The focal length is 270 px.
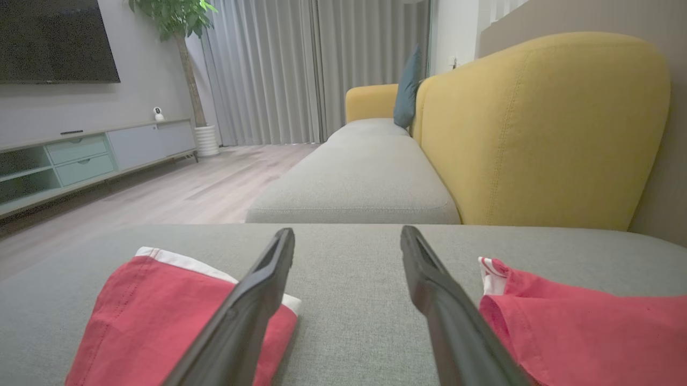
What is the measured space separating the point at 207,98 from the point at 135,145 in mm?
1726

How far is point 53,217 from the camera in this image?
1.707m

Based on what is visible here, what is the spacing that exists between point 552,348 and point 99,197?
280.8cm

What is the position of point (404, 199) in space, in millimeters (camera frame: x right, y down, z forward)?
(150, -38, 655)

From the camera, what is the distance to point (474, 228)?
435 millimetres

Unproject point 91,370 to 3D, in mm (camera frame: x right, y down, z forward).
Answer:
(-181, 112, 179)

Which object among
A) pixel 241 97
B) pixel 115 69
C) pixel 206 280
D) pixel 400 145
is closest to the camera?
pixel 206 280

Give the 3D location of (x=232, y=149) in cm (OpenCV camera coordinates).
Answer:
(-159.2, -92.5, 374.9)

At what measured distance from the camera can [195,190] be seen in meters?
2.039

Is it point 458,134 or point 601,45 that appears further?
point 458,134

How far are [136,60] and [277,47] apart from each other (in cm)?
162.3

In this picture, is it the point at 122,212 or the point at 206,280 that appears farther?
the point at 122,212

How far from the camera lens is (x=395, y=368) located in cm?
21.1

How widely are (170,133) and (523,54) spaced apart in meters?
3.047

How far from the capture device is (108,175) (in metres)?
2.037

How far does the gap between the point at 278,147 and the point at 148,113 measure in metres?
1.492

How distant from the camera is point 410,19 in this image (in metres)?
3.112

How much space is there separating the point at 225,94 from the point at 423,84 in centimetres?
321.8

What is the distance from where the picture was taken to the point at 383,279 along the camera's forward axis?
30.9 centimetres

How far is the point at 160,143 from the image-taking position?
2.511 m

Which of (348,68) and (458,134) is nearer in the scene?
(458,134)

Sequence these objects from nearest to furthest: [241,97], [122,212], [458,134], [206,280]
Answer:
[206,280], [458,134], [122,212], [241,97]

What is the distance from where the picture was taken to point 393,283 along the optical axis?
0.985ft
